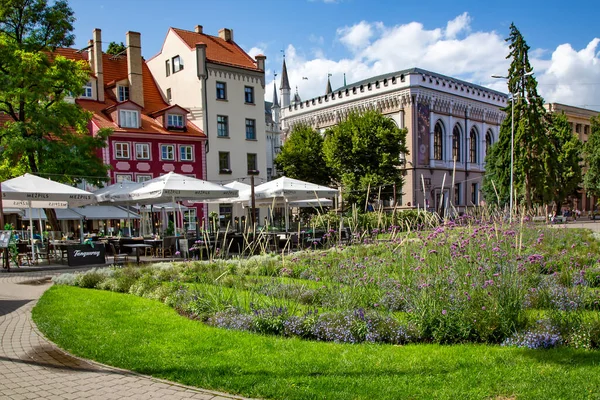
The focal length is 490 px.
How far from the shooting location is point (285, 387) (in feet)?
15.8

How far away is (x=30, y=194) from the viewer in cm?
1559

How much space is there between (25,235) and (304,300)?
68.0 feet

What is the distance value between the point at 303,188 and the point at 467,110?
4252 cm

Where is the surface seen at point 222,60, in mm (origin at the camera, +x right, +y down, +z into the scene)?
(-6121, -11017, 39000)

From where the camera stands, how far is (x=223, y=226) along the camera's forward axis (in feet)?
124

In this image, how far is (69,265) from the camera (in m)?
16.0

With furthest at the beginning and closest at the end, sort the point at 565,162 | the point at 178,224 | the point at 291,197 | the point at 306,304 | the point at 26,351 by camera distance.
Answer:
the point at 565,162 > the point at 178,224 > the point at 291,197 > the point at 306,304 > the point at 26,351

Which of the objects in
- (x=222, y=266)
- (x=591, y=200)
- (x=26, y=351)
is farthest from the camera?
(x=591, y=200)

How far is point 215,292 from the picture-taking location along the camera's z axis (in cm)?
848

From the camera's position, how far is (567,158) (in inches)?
2021

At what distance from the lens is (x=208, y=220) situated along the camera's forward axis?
36.0m

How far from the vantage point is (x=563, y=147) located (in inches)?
2045

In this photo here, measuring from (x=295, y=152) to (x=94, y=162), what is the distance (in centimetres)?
2298

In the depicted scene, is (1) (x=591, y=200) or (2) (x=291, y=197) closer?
(2) (x=291, y=197)

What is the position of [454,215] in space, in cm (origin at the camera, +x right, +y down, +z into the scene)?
(316, 32, 1009)

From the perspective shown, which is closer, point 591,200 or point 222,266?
point 222,266

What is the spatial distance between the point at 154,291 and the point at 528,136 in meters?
34.4

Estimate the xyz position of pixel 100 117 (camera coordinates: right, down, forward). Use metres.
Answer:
(-13.72, -5.67, 33.97)

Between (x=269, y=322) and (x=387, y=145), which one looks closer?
(x=269, y=322)

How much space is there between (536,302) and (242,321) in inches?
167

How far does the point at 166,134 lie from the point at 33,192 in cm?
2012

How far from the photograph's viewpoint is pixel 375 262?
8.66m
